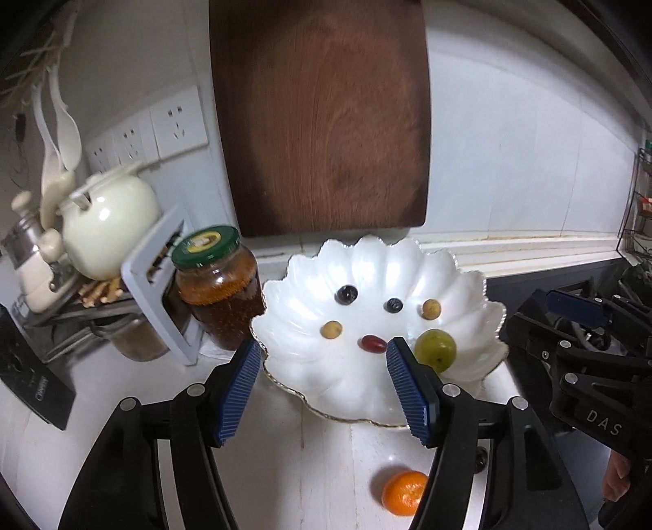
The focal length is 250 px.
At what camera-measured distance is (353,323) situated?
0.33m

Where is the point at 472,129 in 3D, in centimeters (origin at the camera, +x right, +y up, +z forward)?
(22.4, 22.2, 27.9)

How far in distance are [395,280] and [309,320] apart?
14.4 centimetres

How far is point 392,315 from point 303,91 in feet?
1.01

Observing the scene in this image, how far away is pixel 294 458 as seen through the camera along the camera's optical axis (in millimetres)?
199

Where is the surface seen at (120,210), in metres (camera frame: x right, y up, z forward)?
(-0.242, 0.080, 0.219)

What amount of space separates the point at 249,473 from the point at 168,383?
0.17 meters

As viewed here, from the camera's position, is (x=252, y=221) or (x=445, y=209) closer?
(x=252, y=221)

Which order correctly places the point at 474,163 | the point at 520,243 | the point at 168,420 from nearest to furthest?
the point at 168,420, the point at 474,163, the point at 520,243

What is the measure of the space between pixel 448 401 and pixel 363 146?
293 millimetres

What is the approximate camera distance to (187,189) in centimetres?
33.0

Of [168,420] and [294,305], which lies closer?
[168,420]

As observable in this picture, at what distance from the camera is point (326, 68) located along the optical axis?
0.715 feet

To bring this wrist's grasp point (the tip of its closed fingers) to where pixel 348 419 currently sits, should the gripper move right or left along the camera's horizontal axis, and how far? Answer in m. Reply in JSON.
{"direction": "right", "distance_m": 0.020}

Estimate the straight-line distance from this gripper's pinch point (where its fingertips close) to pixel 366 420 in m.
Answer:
0.10

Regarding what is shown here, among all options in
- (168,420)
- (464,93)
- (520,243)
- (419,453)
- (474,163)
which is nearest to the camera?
(168,420)

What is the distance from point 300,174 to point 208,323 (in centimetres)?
21.6

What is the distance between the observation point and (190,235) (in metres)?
0.27

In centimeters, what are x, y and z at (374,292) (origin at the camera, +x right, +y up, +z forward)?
(7.6, -2.2, 36.5)

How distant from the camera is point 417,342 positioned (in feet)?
0.81

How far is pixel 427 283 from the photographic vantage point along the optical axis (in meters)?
0.35

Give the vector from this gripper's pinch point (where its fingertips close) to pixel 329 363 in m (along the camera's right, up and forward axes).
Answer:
(0.008, -0.066, 0.150)

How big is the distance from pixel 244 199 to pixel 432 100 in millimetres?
300

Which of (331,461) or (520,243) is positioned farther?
(520,243)

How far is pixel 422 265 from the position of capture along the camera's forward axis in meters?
0.35

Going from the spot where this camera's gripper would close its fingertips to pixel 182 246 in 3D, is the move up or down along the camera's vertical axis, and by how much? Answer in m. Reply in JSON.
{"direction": "up", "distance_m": 0.070}

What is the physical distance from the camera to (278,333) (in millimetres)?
280
